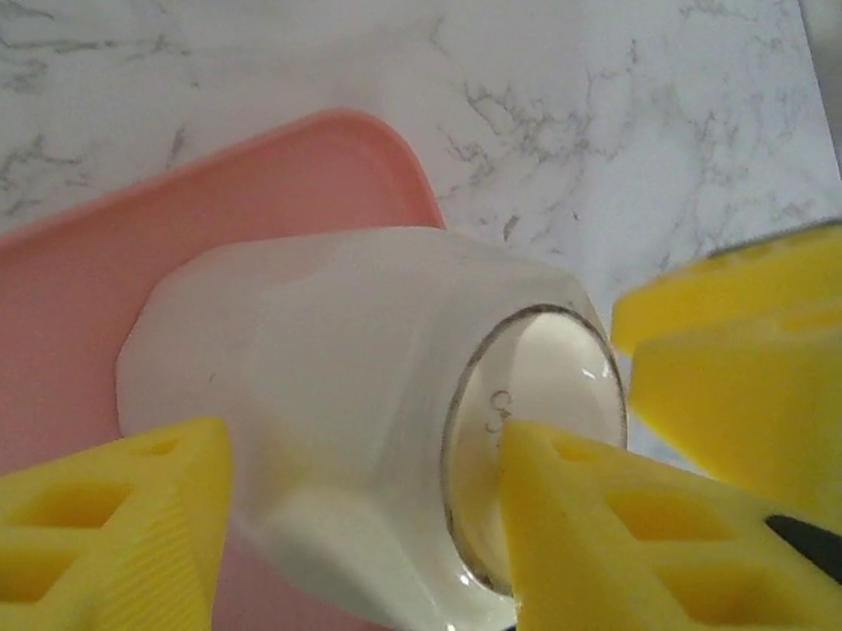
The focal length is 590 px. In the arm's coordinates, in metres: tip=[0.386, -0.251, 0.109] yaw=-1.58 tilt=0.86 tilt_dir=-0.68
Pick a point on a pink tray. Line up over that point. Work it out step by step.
Pink tray: at (3, 337)
Spot straight below the gripper: (365, 451)
Offset right in the image ≈ -0.046 m
Offset up in the image ≈ 0.018 m
Image right, in the arm's axes = (cos(yaw), sin(yaw)) = (cos(-1.58), sin(-1.58)) = (-0.009, -1.000)
Image up, in the arm's axes = (-sin(yaw), cos(yaw)) = (1.000, -0.009)
Move = offset right × image right + offset up × image up = -0.046 × (-0.009, -1.000) + 0.018 × (1.000, -0.009) = (0.018, 0.046) m
New position = tip + move = (0.386, -0.251) + (0.018, 0.046) = (0.404, -0.205) m
Distance to move = √(0.018² + 0.046²) = 0.049 m
Already lined up (within 0.02 m)? 0.049 ≥ 0.02, so no
